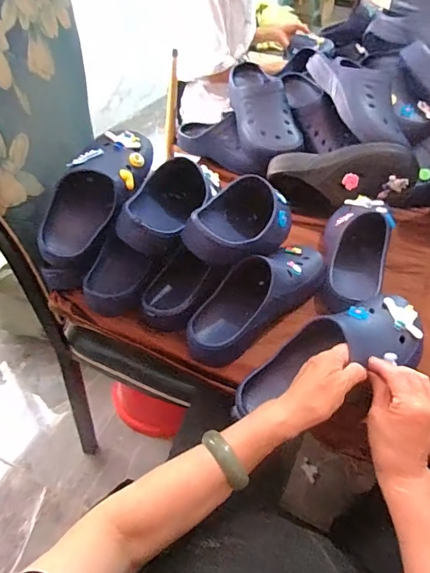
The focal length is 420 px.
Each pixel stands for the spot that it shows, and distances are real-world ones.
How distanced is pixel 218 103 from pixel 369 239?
2.996 ft

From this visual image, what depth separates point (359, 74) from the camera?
841mm

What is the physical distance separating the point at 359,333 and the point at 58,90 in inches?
24.39

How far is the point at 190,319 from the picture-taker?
58.7 centimetres

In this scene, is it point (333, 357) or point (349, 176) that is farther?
point (349, 176)

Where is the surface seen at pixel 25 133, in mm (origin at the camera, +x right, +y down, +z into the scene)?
(-285, -230, 640)

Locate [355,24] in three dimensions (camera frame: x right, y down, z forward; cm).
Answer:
(51.9, -96.8, 156.8)

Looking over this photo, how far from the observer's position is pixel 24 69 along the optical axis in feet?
2.060

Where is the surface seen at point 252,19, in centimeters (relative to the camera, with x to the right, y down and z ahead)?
(12.3, -88.0, 139.9)

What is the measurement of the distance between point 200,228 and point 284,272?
14.2 centimetres

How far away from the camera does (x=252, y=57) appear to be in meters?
2.063

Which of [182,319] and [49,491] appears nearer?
[182,319]

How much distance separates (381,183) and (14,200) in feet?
2.063

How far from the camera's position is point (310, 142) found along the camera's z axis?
2.895 ft

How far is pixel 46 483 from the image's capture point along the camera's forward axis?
1.042m

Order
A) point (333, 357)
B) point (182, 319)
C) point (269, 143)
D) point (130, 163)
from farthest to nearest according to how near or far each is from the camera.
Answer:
point (269, 143)
point (130, 163)
point (182, 319)
point (333, 357)

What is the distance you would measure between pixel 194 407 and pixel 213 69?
1082mm

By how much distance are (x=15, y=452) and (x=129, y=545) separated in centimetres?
250.8

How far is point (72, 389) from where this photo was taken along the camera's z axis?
3.113 feet

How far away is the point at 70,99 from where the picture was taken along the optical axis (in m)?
0.755

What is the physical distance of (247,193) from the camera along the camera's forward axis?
711 mm

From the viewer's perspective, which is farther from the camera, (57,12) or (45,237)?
(57,12)

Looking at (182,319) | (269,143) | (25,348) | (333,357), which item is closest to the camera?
(333,357)
